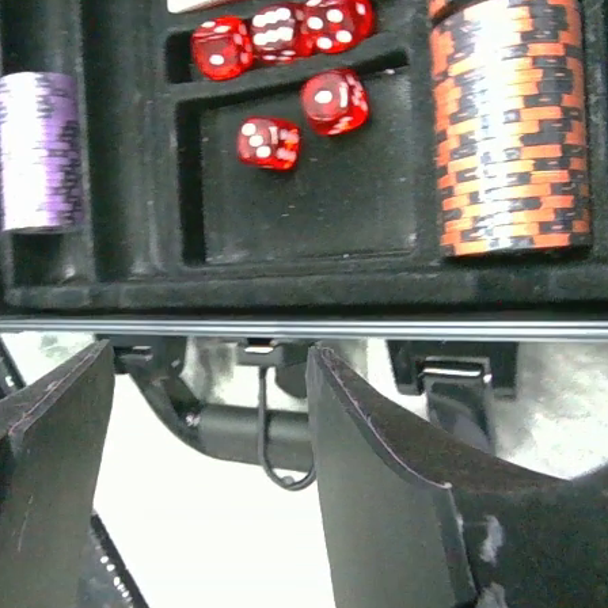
Question: How far must I push the gripper forward so the fingertips line up with the dice at (282, 56)? I need it in centimetres.
Answer: 12.2

Question: Is the case handle at (243, 436) at a distance of less than 4.8 cm from the tips of the gripper fingers? Yes or no?
Answer: no

Question: The dice at (282, 56), left or right of the fingertips, and how much? I need it in centimetres. Use signs: + is right.
Answer: +2.5

